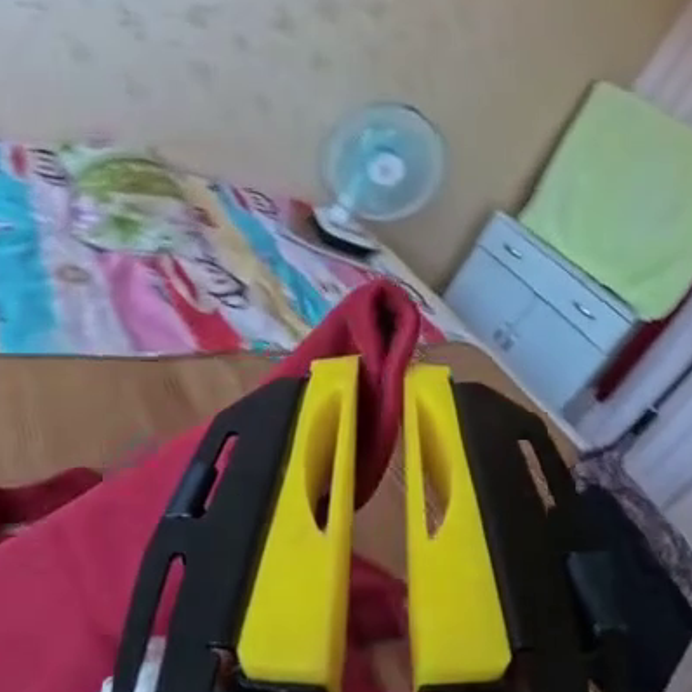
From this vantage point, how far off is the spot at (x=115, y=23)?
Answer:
Around 1102 mm
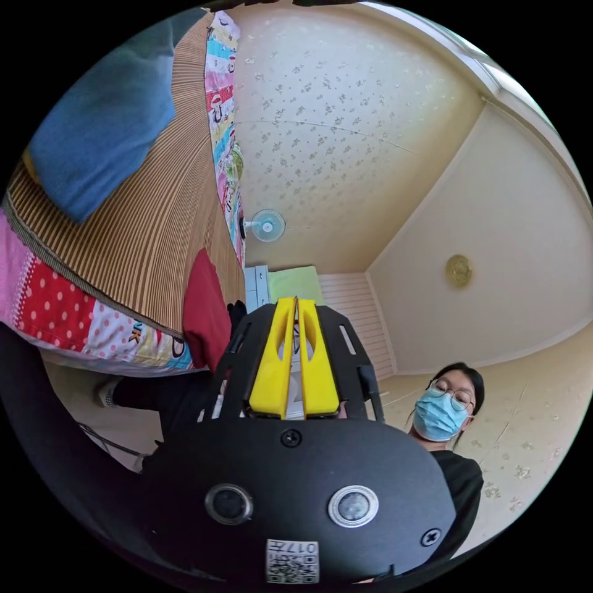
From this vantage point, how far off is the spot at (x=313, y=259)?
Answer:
Around 3271 mm
